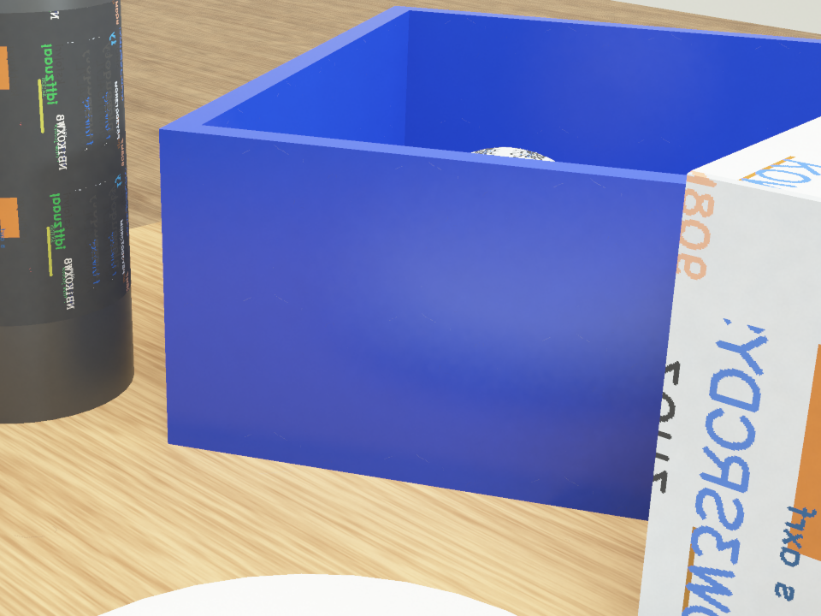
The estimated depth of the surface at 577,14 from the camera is 554.4 cm.
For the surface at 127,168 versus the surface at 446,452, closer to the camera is the surface at 446,452.
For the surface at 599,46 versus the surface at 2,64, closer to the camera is the surface at 2,64.
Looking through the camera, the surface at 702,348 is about 33.8 cm away.
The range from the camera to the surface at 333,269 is 47.7 cm.
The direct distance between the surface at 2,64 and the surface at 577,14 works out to 523.9 cm.
